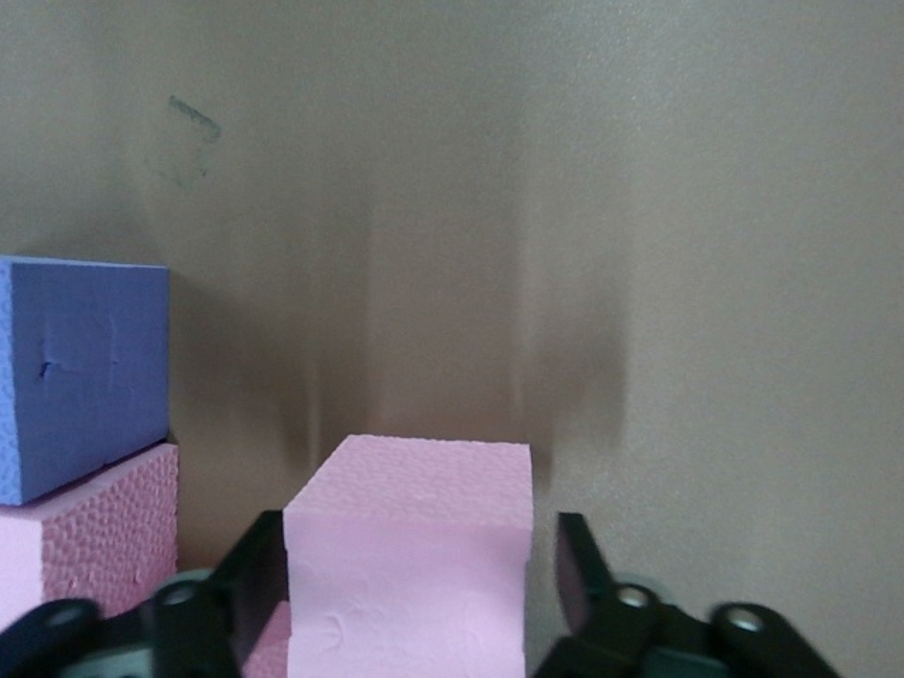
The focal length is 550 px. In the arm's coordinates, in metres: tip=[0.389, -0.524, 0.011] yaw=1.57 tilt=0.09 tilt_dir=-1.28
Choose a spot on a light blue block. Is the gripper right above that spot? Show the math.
Light blue block: at (82, 324)
Spot straight below the gripper: (422, 552)
Error right in the image ≈ -0.089 m
Error up in the image ≈ 0.071 m
Image right, in the arm's axes = (cos(yaw), sin(yaw)) = (cos(1.57), sin(1.57)) = (0.001, 1.000)
Image up, in the arm's axes = (-sin(yaw), cos(yaw)) = (-1.000, 0.001)
Move = error right × image right + error up × image up = -0.089 × (0.001, 1.000) + 0.071 × (-1.000, 0.001) = (-0.071, -0.089) m
Target = tip + move = (0.389, -0.524) + (-0.071, -0.089) = (0.318, -0.613) m
Distance to move = √((-0.071)² + (-0.089)²) = 0.114 m
Lined up (within 0.02 m)? 0.114 ≥ 0.02, so no
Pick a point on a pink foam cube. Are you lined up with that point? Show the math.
Pink foam cube: at (410, 530)
Spot straight below the gripper: (422, 552)
Error right in the image ≈ 0.004 m
Error up in the image ≈ 0.025 m
Image right, in the arm's axes = (cos(yaw), sin(yaw)) = (cos(1.57), sin(1.57)) = (0.001, 1.000)
Image up, in the arm's axes = (-sin(yaw), cos(yaw)) = (-1.000, 0.001)
Move = error right × image right + error up × image up = 0.004 × (0.001, 1.000) + 0.025 × (-1.000, 0.001) = (-0.025, 0.004) m
Target = tip + move = (0.389, -0.524) + (-0.025, 0.004) = (0.364, -0.520) m
Distance to move = √((-0.025)² + 0.004²) = 0.025 m
Lined up (within 0.02 m)? 0.025 ≥ 0.02, so no
